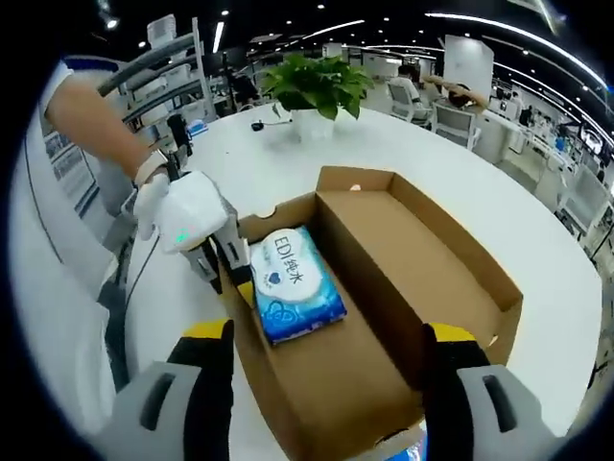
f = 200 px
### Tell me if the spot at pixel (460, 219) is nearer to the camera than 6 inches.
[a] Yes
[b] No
b

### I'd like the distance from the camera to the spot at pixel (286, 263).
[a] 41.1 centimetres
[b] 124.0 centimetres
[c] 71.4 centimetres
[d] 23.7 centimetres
d

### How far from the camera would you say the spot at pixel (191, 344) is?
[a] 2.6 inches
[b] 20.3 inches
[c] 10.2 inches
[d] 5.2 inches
a

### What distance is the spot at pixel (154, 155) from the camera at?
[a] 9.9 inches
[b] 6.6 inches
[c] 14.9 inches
b

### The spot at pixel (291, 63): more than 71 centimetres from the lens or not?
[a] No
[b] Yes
a

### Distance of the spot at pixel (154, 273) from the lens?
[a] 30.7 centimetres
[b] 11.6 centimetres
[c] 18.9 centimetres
a

